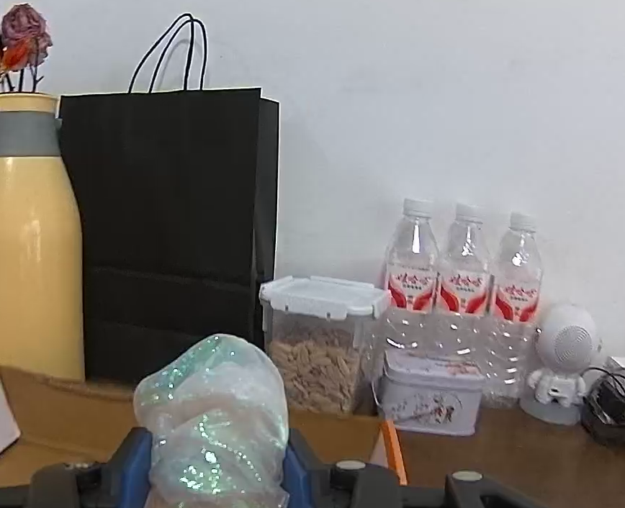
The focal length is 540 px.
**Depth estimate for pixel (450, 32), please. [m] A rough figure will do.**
Looks like 0.60 meters.

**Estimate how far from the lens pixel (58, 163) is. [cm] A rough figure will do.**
About 48 centimeters from the camera.

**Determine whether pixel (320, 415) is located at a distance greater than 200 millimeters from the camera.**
Yes

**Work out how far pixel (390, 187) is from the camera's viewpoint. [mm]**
Roughly 632 millimeters.

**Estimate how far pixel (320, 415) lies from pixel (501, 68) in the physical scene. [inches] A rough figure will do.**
Somewhere around 18 inches.

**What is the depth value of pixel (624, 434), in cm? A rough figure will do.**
That's 51 centimeters.

